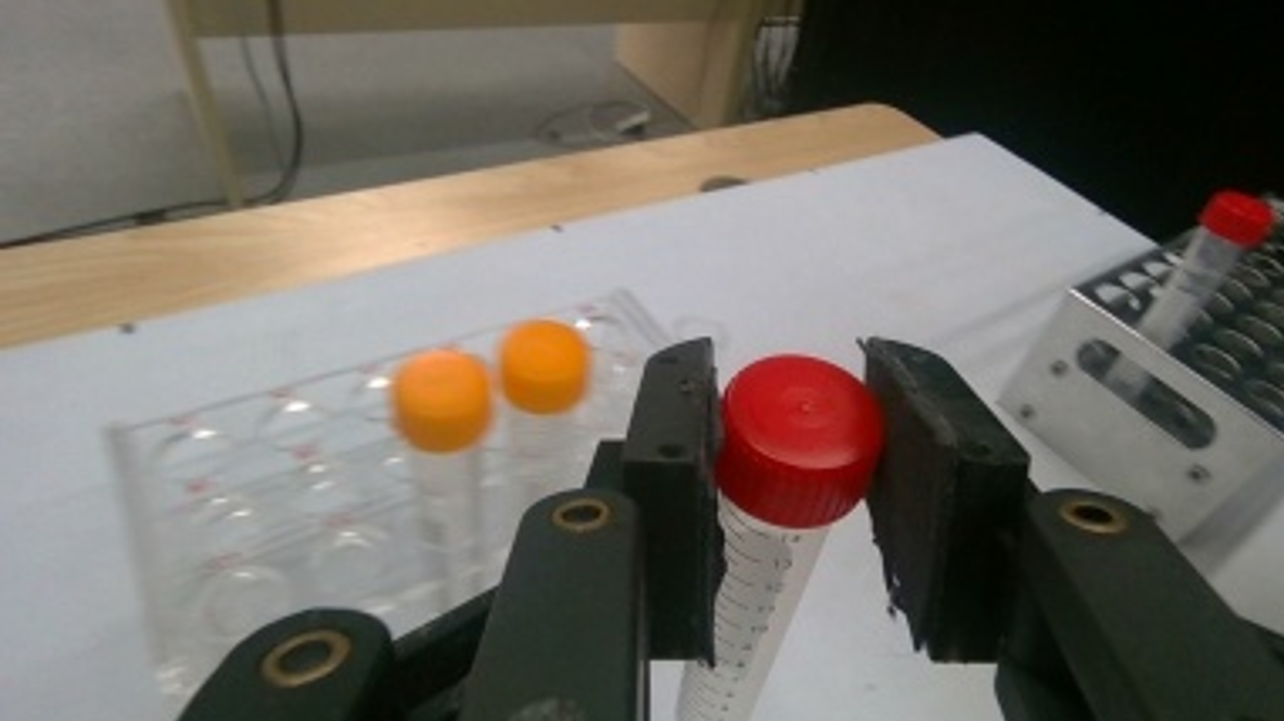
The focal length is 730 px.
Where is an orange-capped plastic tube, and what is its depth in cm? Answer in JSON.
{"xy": [443, 379], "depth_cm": 15.3}
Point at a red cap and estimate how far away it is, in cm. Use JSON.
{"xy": [800, 449], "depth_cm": 9.1}
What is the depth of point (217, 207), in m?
1.433
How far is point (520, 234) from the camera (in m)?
0.432
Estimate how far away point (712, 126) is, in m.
1.938
